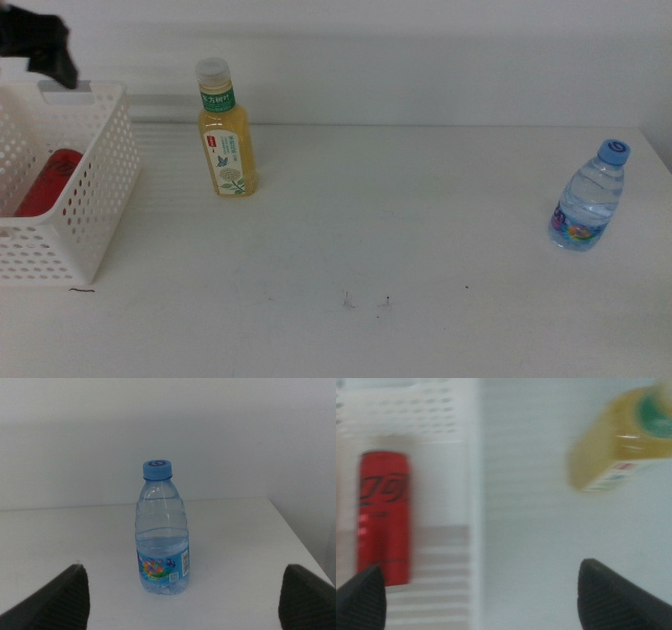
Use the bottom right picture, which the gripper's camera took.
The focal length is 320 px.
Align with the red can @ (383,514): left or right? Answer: left
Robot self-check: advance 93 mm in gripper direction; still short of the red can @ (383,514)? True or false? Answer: true
